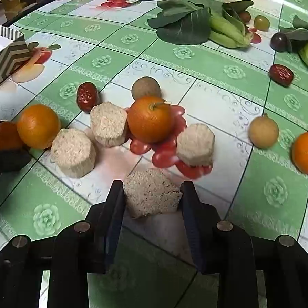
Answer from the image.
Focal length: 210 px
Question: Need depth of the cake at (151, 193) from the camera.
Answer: 4.2 in

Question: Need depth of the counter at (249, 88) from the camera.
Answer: 7.3 in

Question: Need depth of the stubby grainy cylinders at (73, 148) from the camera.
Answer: 5.1 in

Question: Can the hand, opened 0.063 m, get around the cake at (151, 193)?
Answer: yes

